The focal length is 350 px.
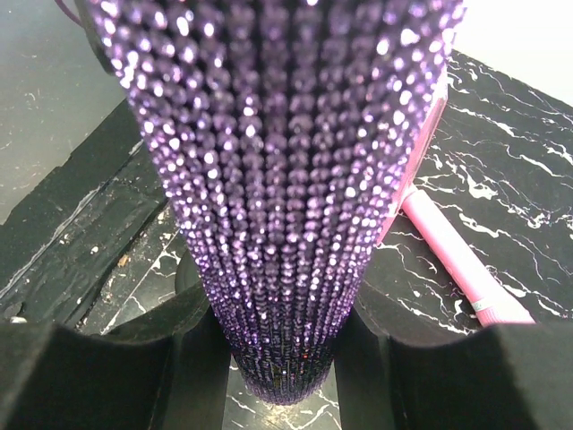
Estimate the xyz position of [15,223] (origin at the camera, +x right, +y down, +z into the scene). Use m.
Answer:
(-0.275, 0.005, 0.352)

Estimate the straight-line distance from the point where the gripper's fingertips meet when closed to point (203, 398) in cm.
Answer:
7.3

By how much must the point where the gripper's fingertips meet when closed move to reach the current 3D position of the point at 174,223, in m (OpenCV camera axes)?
(-0.122, -0.014, 0.234)

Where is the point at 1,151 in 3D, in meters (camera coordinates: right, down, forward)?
(-0.314, -0.073, 0.382)

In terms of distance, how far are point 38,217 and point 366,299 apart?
1.253ft

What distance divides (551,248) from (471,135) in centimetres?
17.7

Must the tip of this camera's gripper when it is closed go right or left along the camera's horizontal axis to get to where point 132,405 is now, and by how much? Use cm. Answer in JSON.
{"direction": "left", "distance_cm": 2.1}

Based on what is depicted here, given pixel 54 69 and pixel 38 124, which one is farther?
pixel 54 69

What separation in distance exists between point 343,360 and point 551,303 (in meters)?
0.415

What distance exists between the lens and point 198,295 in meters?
0.099

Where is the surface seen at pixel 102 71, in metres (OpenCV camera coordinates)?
(-0.237, -0.189, 0.447)

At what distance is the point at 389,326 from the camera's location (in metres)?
0.077

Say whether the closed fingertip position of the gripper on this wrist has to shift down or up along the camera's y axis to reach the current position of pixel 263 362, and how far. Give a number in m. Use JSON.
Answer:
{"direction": "down", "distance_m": 0.020}

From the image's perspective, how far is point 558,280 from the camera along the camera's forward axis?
41.2 centimetres

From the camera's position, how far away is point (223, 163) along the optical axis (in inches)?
1.95

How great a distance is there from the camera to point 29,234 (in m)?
0.349

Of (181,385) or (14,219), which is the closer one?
(181,385)

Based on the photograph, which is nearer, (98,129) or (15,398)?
(15,398)

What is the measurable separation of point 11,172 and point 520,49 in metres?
0.719

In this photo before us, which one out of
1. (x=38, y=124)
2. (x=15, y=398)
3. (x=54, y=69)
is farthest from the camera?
(x=54, y=69)

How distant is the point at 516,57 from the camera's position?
55.6 cm

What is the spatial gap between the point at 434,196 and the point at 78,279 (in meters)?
0.410

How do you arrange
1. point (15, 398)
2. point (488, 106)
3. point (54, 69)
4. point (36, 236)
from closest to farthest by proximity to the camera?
point (15, 398), point (36, 236), point (54, 69), point (488, 106)

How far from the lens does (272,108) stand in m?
0.044

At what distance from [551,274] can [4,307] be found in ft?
1.922

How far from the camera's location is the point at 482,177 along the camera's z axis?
0.458 m

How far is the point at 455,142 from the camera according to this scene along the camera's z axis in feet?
1.564
